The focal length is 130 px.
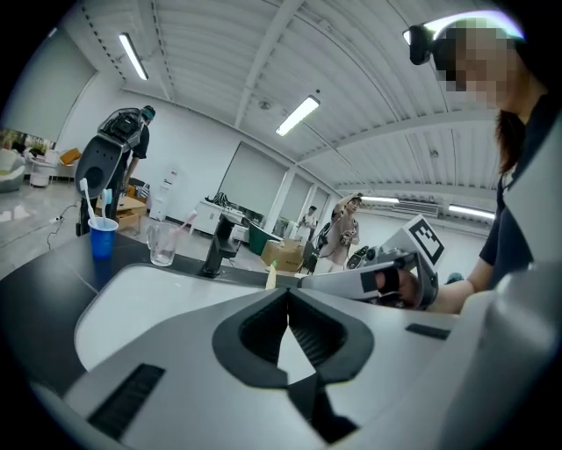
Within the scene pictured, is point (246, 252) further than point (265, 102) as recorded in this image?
Yes

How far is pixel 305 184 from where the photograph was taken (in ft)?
13.94

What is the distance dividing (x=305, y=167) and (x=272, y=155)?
3.353ft

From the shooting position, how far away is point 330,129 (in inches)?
82.50

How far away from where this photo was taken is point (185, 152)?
99.28 inches

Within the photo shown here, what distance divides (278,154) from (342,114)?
2242 mm

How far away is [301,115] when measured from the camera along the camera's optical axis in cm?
164.3

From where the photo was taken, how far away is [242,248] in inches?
126.52

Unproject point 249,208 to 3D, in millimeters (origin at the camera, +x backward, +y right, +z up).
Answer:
(-3667, -953, 446)

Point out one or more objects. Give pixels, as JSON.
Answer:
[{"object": "glass", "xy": [162, 244]}, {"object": "cup", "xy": [103, 235]}]

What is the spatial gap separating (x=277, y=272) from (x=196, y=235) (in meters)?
1.98

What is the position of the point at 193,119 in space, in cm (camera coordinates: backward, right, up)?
(-238.7, -221.9, 260.5)

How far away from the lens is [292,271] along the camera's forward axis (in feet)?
9.52

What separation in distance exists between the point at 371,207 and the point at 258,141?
4.30 m

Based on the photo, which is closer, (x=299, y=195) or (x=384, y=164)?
(x=384, y=164)

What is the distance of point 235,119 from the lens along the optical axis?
2.68 meters

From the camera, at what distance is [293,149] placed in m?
3.33

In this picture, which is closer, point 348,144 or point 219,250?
point 219,250
